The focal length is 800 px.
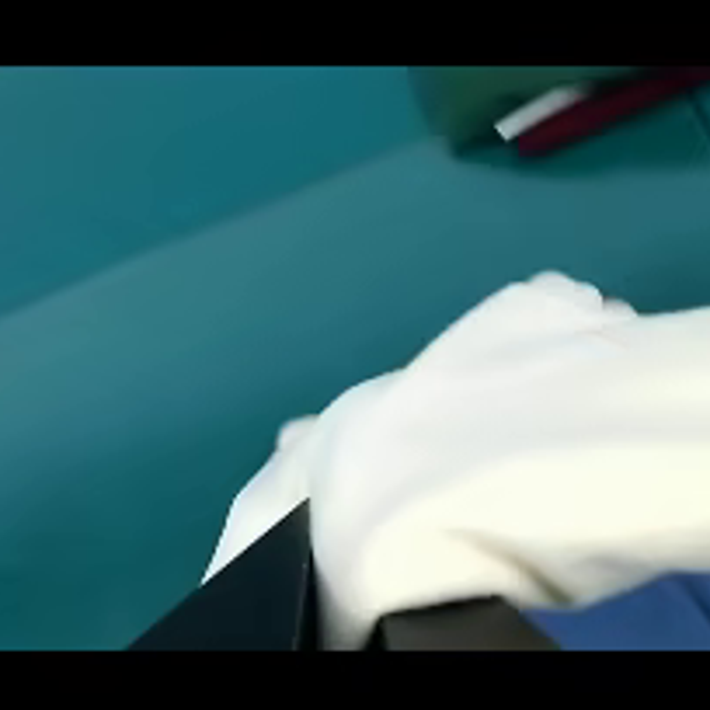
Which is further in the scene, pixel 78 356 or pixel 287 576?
pixel 78 356

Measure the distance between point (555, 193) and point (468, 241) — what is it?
68 millimetres

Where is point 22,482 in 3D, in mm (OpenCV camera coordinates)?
(-260, 99, 605)

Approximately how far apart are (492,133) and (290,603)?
1.802 feet

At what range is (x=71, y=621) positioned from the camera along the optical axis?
54.1 cm

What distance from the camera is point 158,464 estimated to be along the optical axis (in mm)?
577

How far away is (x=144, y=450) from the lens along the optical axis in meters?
0.585

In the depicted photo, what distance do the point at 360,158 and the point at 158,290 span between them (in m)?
0.193

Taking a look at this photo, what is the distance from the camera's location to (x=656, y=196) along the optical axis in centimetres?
55.8

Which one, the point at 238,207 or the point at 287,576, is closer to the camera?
the point at 287,576

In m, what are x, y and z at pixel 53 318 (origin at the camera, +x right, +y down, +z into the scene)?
(-0.256, -0.031, 0.666)

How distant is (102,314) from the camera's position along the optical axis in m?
0.652

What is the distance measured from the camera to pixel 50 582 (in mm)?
559

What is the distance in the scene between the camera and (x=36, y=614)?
0.551 m

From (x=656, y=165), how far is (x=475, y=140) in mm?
129

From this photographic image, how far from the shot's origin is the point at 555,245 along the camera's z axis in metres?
0.563

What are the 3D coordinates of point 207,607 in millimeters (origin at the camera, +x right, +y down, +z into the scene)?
(-21, 37, 113)

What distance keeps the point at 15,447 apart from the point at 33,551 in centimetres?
9.2

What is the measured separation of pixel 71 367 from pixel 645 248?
1.441 ft

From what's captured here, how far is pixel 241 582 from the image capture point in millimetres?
123

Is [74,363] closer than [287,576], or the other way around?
[287,576]
